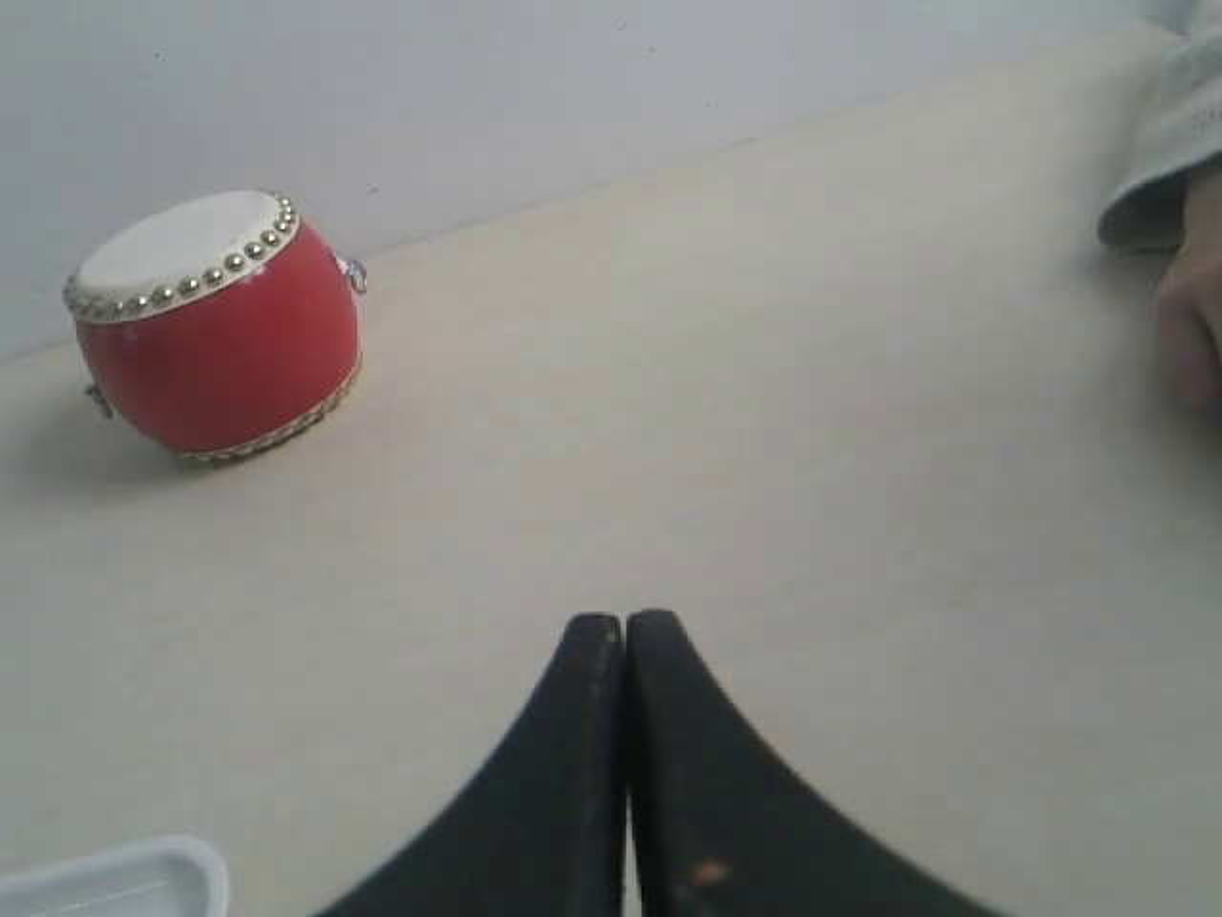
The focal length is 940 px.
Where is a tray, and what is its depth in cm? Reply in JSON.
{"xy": [115, 881], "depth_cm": 30.8}
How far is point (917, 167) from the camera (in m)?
0.571
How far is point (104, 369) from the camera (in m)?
0.460
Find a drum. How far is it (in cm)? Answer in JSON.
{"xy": [216, 325], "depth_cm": 45.0}
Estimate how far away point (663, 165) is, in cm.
66.9
